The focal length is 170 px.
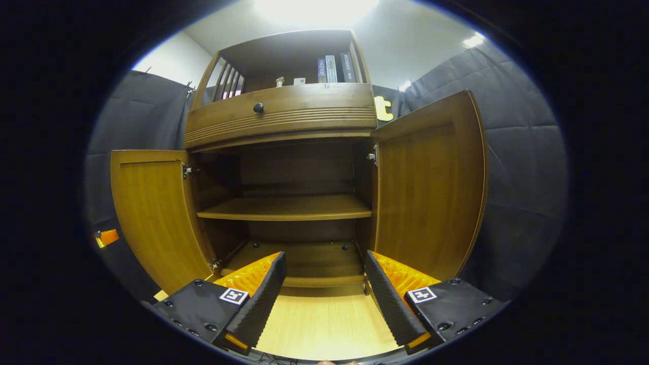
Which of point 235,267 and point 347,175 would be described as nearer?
point 235,267

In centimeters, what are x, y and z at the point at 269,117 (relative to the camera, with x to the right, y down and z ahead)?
(-13.4, -19.0, 34.4)

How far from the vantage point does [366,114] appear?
0.349m

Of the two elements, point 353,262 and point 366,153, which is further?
point 353,262

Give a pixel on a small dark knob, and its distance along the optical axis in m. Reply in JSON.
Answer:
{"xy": [258, 107], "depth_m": 0.326}

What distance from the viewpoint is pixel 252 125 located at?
34.5cm

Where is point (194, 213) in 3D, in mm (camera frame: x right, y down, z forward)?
(-413, 96, 384)

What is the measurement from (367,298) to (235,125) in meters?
0.744

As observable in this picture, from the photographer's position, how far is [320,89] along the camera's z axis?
340 millimetres

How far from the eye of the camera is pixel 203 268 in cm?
36.2

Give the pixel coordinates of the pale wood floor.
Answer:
(324, 324)

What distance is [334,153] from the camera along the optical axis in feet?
2.376

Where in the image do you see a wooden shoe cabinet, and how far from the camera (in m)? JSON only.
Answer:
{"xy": [284, 121], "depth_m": 0.346}

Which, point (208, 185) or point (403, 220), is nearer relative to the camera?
point (403, 220)

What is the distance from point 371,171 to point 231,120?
0.397 m

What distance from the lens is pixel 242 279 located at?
87 mm

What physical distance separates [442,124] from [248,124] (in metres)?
0.398

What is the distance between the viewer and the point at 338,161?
2.393ft

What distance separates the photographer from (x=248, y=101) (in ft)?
1.103

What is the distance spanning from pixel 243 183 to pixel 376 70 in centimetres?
152.2
